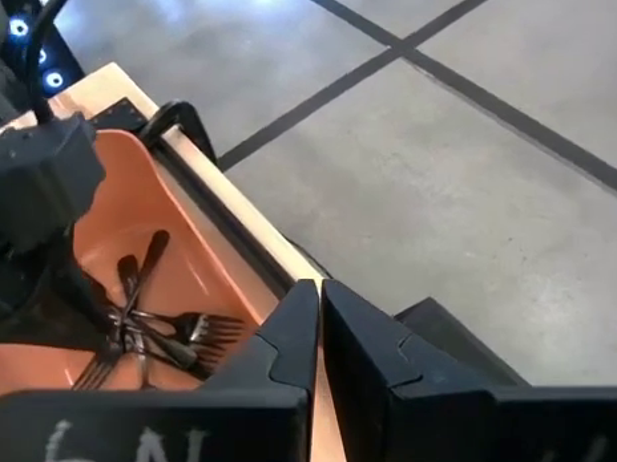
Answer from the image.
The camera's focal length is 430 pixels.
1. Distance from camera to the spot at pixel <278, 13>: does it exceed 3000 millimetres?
no
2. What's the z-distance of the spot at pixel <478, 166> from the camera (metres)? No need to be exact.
1.47 metres
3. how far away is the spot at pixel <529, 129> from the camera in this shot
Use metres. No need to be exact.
1.53 metres
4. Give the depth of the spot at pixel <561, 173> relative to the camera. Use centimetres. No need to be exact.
143 centimetres
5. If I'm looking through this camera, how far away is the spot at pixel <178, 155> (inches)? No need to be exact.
19 inches
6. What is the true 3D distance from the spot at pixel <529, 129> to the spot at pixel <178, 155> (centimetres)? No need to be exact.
142 centimetres
